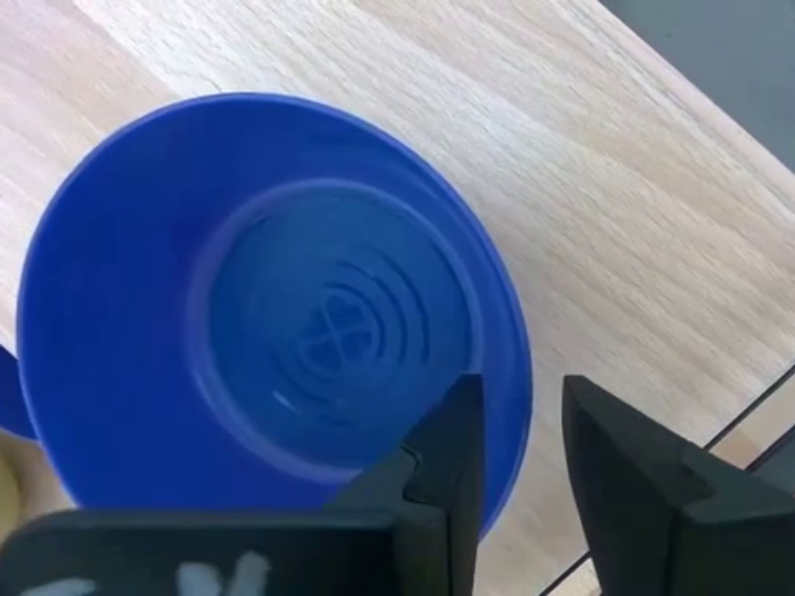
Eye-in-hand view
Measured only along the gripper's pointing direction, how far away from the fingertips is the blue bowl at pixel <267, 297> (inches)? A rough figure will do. The approach-axis offset between the TCP and the blue bowl at pixel <267, 297> is 2in.
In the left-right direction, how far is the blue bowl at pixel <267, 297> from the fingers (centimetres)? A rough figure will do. Seen from the wrist camera, the blue bowl at pixel <267, 297> is offset from the fingertips by 7cm to the left.
